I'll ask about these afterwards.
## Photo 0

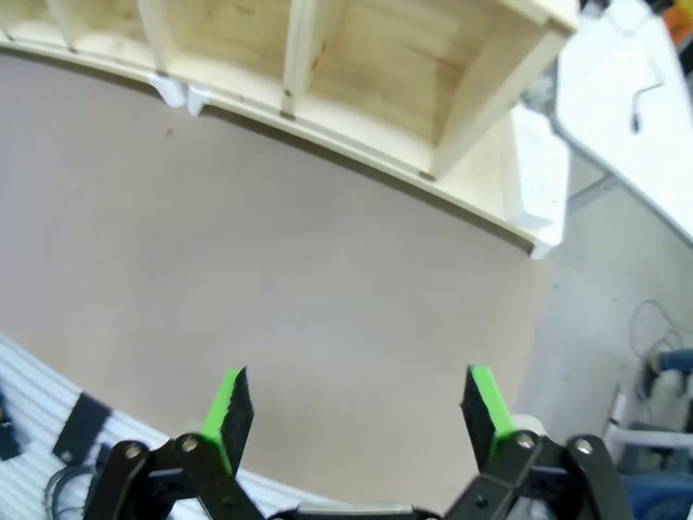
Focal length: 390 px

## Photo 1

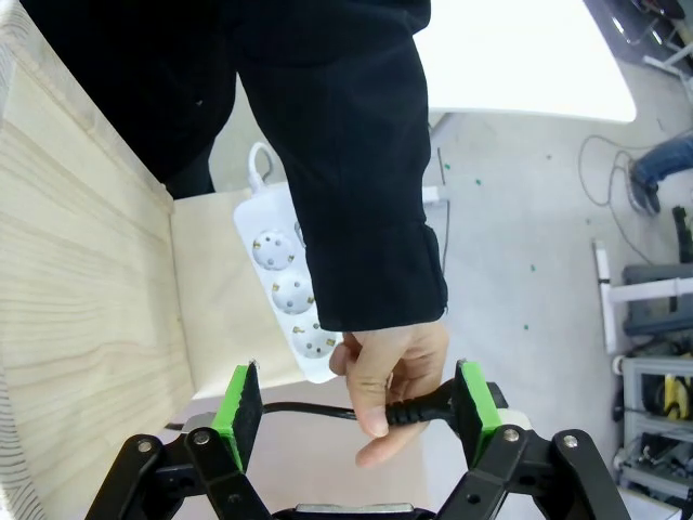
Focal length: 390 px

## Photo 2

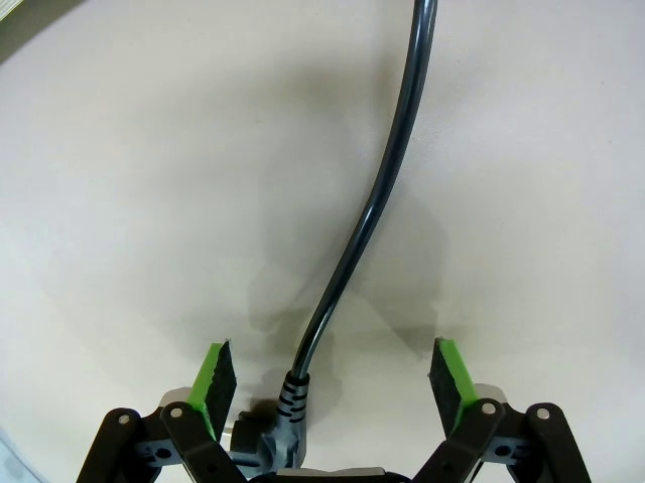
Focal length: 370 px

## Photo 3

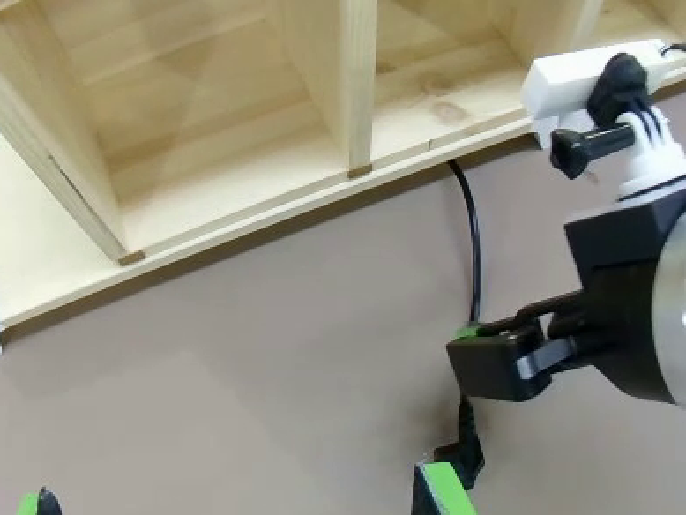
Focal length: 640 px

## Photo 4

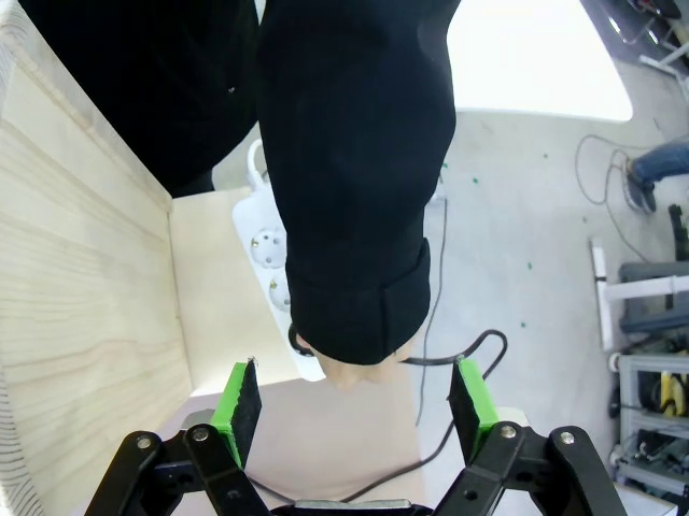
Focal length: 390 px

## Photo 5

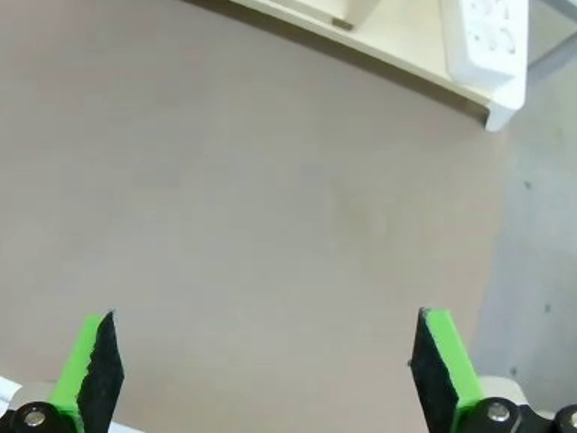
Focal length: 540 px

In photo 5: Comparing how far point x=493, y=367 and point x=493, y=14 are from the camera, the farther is point x=493, y=367.
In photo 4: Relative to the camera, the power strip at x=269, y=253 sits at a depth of 33.5 cm.
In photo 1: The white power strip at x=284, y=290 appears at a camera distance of 33.3 cm.
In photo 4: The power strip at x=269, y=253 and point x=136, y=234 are 11.6 cm apart.
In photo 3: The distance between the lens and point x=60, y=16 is 46.3 cm.
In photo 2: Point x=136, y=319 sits 17.1 cm from the camera.
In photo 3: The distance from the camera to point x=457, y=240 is 54.9 cm.
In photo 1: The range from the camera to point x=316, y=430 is 41.4 cm.
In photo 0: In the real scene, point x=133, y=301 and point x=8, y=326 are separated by 20.4 cm, point to point.
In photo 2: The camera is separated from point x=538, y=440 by 7.6 cm.
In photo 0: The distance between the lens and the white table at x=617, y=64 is 79.3 cm.
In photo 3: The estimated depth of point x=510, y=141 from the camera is 58.6 cm.
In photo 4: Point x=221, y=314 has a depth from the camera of 36.3 cm.
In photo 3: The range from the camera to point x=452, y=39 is 54.8 cm.
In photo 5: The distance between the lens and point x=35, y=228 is 45.2 cm.
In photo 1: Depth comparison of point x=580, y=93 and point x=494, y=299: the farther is point x=494, y=299.
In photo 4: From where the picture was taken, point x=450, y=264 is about 142.4 cm away.
